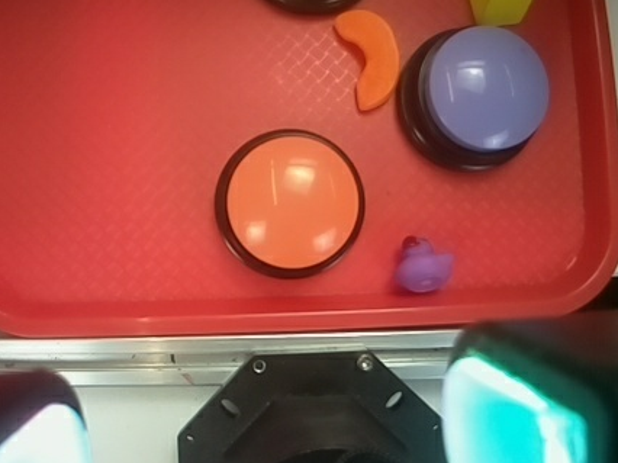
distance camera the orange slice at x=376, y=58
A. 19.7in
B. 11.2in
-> B.
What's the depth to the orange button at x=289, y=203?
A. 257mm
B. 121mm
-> A.
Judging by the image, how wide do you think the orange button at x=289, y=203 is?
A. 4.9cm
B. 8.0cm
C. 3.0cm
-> B.
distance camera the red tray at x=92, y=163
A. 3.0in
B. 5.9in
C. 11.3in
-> C.
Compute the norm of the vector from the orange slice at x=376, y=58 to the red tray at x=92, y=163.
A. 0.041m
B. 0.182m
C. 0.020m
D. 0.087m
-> B.
